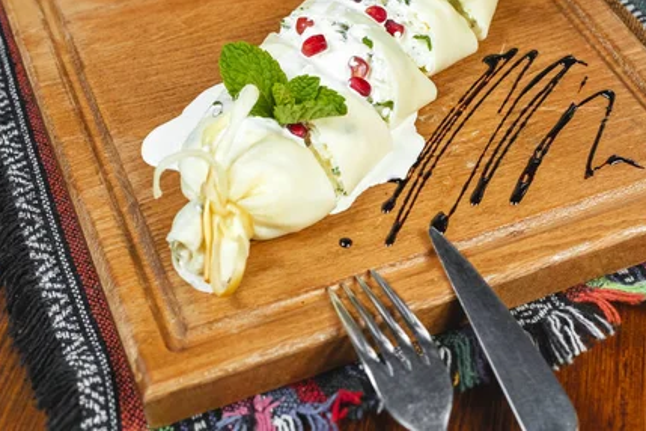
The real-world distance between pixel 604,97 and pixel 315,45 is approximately 121 millimeters.
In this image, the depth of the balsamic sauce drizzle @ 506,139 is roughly 609 millimeters.
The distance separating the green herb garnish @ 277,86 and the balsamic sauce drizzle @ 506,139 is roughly 99 millimeters.
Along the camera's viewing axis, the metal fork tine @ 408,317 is 539 millimeters out.
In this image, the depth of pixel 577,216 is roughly 580 millimeters.
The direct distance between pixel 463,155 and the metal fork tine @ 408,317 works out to 87 millimeters.
